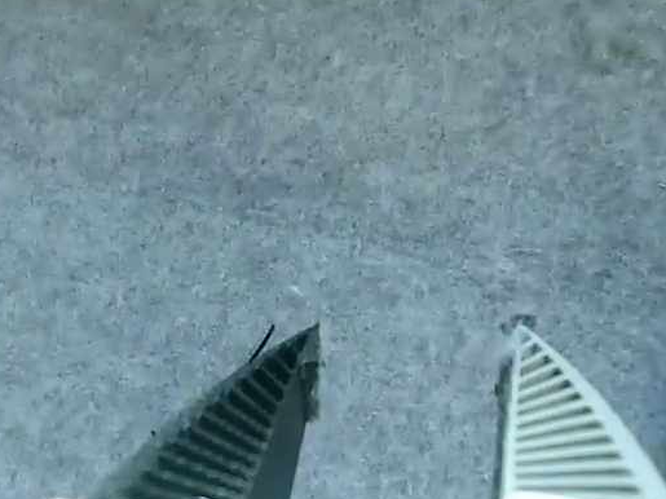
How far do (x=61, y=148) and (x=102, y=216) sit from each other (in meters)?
0.05

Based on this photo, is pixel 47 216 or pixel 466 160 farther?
pixel 47 216

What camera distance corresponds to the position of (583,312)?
0.737 ft

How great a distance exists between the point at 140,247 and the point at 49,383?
0.08m

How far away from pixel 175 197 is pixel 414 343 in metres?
0.14

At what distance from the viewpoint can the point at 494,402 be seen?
0.743 ft

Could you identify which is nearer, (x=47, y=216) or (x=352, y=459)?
(x=352, y=459)

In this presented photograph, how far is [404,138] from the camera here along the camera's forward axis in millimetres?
258

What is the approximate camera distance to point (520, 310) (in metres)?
0.23

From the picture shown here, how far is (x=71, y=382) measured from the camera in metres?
0.28

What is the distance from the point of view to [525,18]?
0.827ft

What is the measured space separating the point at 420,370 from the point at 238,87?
0.524ft

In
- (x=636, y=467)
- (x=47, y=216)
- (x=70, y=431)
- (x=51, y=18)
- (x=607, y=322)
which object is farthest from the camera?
(x=51, y=18)

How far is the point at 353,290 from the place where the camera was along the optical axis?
0.25m

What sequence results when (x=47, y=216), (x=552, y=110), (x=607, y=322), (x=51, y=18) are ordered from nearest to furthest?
(x=607, y=322)
(x=552, y=110)
(x=47, y=216)
(x=51, y=18)

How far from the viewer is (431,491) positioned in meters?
0.23

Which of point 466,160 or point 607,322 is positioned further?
point 466,160

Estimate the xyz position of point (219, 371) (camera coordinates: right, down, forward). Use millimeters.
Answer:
(-51, 55, 262)

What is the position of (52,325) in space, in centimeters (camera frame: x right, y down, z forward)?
(-13.9, 3.8, 29.1)

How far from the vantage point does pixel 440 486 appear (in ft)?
0.75

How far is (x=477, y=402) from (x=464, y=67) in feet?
0.47

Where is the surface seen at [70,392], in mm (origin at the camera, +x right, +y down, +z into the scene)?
(-126, 69, 281)

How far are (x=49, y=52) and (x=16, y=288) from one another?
130mm
